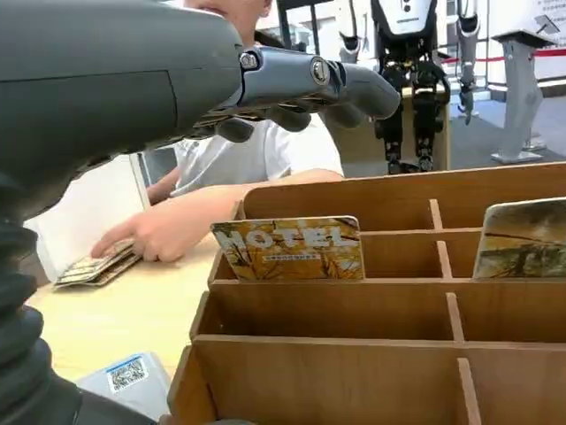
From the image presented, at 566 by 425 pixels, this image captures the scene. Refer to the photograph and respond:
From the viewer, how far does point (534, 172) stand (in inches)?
6.51

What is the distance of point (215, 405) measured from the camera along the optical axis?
0.150m

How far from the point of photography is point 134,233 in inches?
17.01

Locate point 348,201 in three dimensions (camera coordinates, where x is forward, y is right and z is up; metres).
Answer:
(0.181, 0.031, 0.005)

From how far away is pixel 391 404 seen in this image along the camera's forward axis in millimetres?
133

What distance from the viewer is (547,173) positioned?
0.540ft

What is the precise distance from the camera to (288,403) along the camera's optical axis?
14.2cm

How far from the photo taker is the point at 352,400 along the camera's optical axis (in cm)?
13.6

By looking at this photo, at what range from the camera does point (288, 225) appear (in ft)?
0.420

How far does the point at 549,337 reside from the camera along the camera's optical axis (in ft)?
0.452
